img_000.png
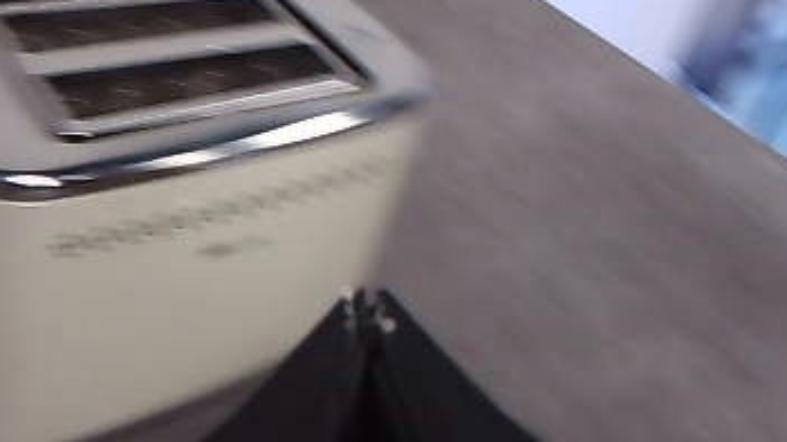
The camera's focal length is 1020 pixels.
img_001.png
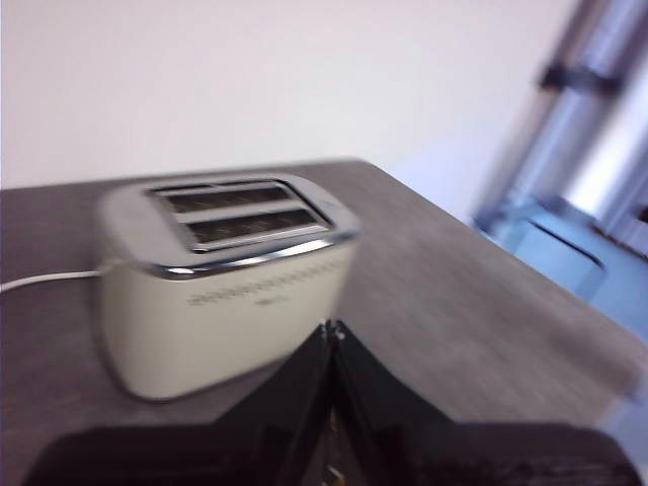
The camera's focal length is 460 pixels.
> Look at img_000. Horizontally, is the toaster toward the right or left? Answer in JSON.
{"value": "left"}
